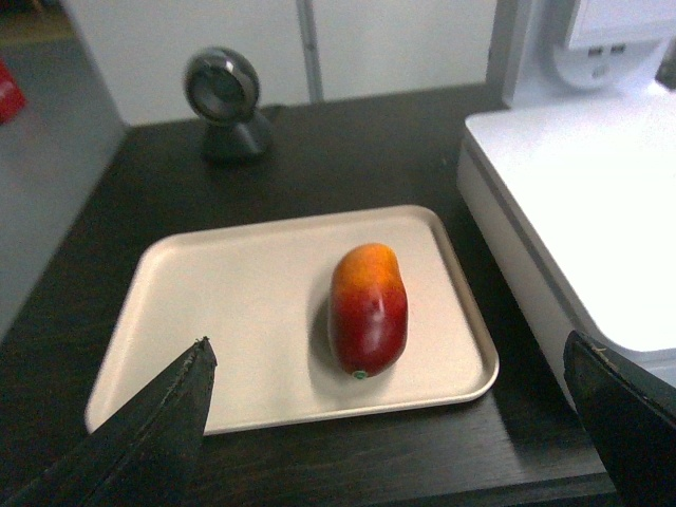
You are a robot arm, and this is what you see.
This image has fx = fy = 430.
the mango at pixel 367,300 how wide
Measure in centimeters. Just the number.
5.6
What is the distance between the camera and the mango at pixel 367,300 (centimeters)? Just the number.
29.6
